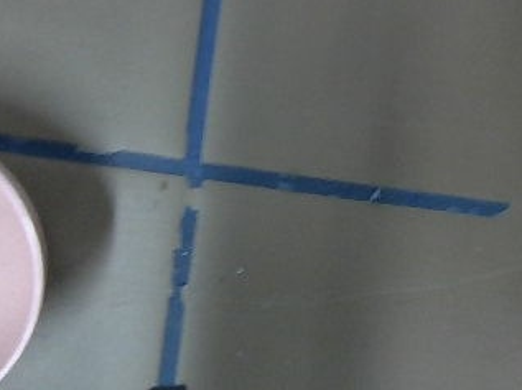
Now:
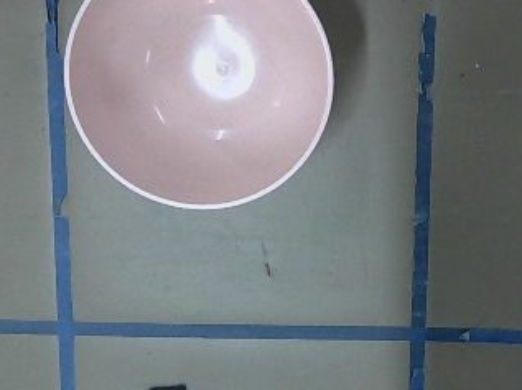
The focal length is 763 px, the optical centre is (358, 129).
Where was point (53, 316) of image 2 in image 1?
out of view
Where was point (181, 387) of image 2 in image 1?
on the gripper
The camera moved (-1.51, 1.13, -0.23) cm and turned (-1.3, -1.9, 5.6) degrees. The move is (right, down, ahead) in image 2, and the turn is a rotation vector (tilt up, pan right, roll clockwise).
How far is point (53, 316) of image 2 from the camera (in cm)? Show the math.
Match in image 1: out of view, so can't triangulate
Depth by eye ≈ 51.9 cm
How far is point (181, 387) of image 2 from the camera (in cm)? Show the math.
Match in image 1: it moves with the camera, so can't triangulate
Depth by eye ≈ 14.2 cm
